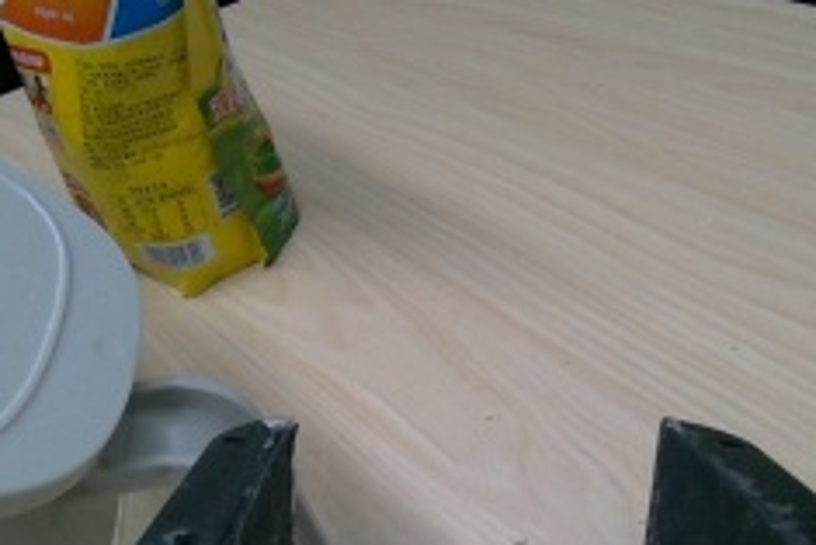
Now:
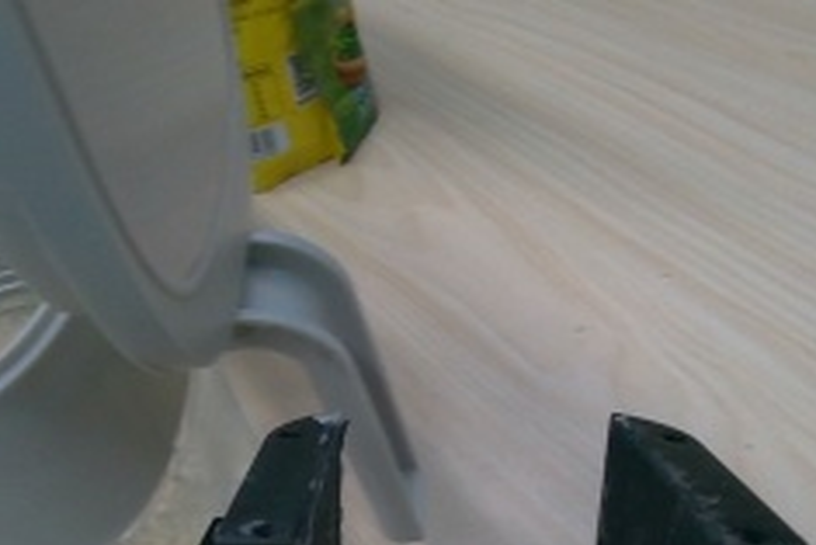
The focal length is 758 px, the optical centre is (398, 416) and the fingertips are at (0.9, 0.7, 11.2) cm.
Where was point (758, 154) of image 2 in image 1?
[642, 245]
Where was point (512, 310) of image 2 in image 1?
[426, 403]
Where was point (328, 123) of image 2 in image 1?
[250, 231]
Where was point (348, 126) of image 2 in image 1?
[270, 233]
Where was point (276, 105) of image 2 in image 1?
[199, 220]
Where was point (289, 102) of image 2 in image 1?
[213, 215]
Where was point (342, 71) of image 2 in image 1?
[261, 184]
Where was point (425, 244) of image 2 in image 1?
[344, 342]
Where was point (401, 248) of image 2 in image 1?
[322, 346]
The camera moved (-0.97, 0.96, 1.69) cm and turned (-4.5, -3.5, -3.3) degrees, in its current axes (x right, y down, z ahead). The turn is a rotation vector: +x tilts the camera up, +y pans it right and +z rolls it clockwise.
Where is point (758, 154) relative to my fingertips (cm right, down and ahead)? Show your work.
Match in image 1: (642, 245)
Lens distortion: small
Corrected for the turn = (642, 245) rotated by (4.5, 3.5, 3.3) degrees = (712, 193)
Parallax in x = 712 - 758 = -46 px
Pixels from centre = 712 - 398 = 314 px
Depth = (focal length * move right - pixels from centre * move ahead) / parallax = (758 * (-0.97) - 314 * 1.69) / (-46) = (-735.26 - 530.66) / (-46) = -1265.92 / (-46) = 27.5 cm
Right of the camera = (x - centre x) * depth / focal length = (758 - 398) * 27.5 / 758 = 13.1 cm
Down from the camera = (y - centre y) * depth / focal length = (154 - 416) * 27.5 / 758 = -9.5 cm
From the fingertips = (right, down, depth) - fingertips = (13.1, -9.5, 27.5) - (0.9, 0.7, 11.2) = (12.2, -10.2, 16.3) cm
Is that point where the fingertips would close? no
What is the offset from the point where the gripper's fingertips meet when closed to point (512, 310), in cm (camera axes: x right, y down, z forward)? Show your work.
Match in image 1: (426, 403)
Lens distortion: small
Corrected for the turn = (426, 403) rotated by (4.5, 3.5, 3.3) degrees = (475, 346)
Parallax in x = 475 - 512 = -37 px
Pixels from centre = 475 - 398 = 77 px
Depth = (focal length * move right - pixels from centre * move ahead) / parallax = (758 * (-0.97) - 77 * 1.69) / (-37) = (-735.26 - 130.13) / (-37) = -865.39 / (-37) = 23.4 cm
Right of the camera = (x - centre x) * depth / focal length = (512 - 398) * 23.4 / 758 = 3.5 cm
Down from the camera = (y - centre y) * depth / focal length = (310 - 416) * 23.4 / 758 = -3.3 cm
From the fingertips = (right, down, depth) - fingertips = (3.5, -3.3, 23.4) - (0.9, 0.7, 11.2) = (2.6, -4.0, 12.2) cm
Is that point where the fingertips would close? no
